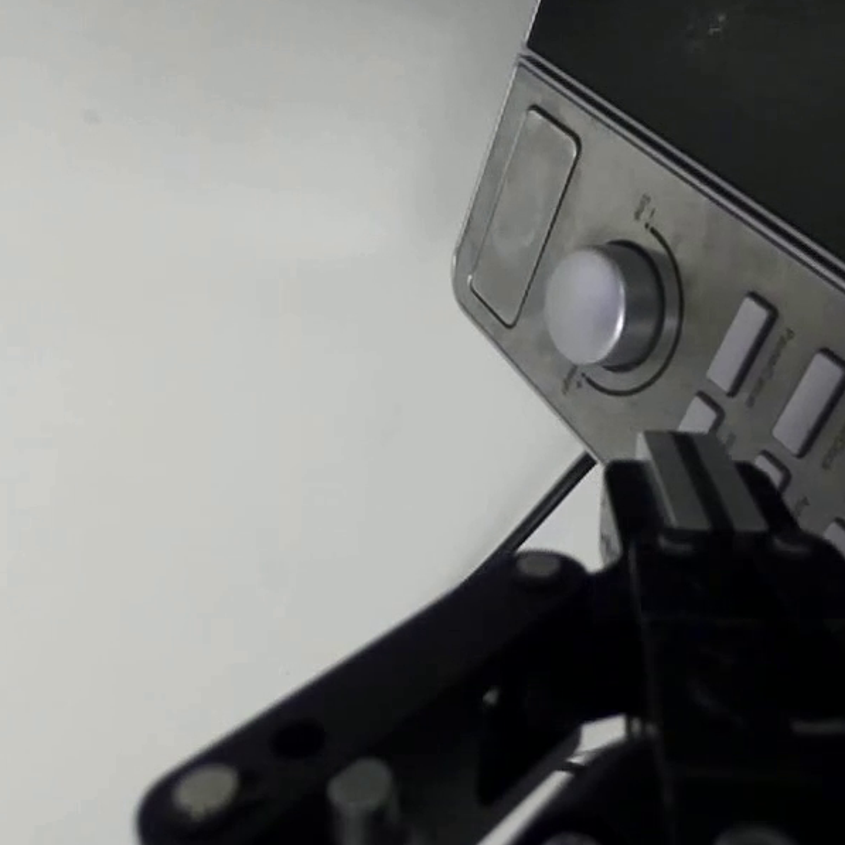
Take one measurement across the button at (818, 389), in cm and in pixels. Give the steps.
True size ≈ 2.2 cm
Edges: (785, 446), (837, 358)
Size in the image = √((837 - 785)² + (446 - 358)²) = 102 px
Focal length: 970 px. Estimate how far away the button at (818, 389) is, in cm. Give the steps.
Distance = focal length × true size / size in the image = 970 × 2.2 / 102 = 20.9 cm
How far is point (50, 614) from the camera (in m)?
0.33
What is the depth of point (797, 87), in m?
0.20
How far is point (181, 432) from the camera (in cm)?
31.2
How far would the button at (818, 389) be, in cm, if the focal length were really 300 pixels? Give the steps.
Distance = focal length × true size / size in the image = 300 × 2.2 / 102 = 6.5 cm
